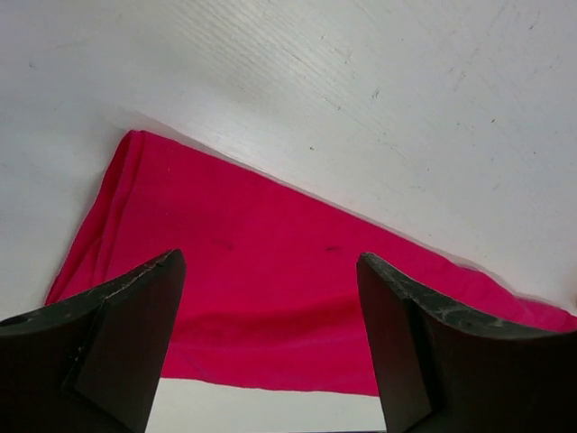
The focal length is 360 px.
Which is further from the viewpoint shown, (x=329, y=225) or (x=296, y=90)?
(x=329, y=225)

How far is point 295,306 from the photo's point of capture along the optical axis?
11.40 inches

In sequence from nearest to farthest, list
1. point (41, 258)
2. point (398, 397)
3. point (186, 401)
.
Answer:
point (398, 397), point (41, 258), point (186, 401)

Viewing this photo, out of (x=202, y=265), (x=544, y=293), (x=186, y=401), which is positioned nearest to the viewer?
(x=202, y=265)

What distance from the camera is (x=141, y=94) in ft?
0.566

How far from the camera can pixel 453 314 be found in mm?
81

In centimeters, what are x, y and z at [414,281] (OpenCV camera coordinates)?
(3.9, 1.8, 10.4)

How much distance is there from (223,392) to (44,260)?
0.664ft

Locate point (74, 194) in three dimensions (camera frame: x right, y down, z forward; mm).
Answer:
(-109, -13, 185)

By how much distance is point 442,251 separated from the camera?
0.331 m

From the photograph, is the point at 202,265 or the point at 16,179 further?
the point at 202,265

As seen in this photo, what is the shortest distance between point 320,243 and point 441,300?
174 mm

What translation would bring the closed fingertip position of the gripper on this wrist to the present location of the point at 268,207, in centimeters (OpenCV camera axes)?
(-0.3, -2.5, 8.2)

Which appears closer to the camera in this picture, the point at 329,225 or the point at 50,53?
the point at 50,53

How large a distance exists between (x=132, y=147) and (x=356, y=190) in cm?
15.1

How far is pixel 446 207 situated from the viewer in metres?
0.299

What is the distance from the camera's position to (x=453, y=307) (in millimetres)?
87

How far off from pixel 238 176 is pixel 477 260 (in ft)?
0.920

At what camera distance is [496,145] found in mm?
282

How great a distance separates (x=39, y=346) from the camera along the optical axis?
0.208 feet

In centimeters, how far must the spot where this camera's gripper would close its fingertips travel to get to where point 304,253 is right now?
11.7

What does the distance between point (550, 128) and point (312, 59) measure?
0.234 meters

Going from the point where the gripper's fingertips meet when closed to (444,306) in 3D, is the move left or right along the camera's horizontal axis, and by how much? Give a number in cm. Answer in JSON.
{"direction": "right", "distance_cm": 4.5}

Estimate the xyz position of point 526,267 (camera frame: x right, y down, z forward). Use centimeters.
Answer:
(28.7, 5.6, 41.0)

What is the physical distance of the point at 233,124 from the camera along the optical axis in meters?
0.197

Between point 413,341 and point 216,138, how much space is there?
0.152 meters

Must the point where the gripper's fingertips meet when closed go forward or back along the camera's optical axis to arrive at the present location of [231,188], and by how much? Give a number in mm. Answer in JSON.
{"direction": "forward", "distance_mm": 66}
